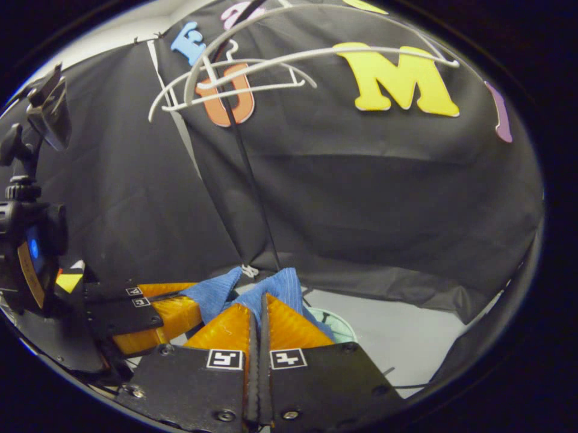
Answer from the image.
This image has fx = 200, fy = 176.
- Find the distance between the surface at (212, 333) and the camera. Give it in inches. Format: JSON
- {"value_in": 3.0}
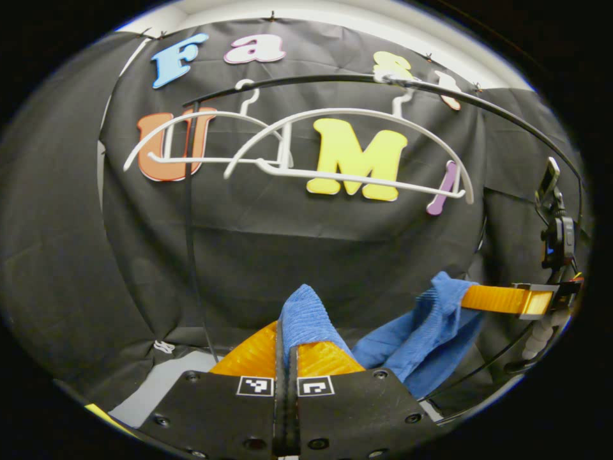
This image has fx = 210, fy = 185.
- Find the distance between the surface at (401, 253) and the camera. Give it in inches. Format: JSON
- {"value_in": 28.6}
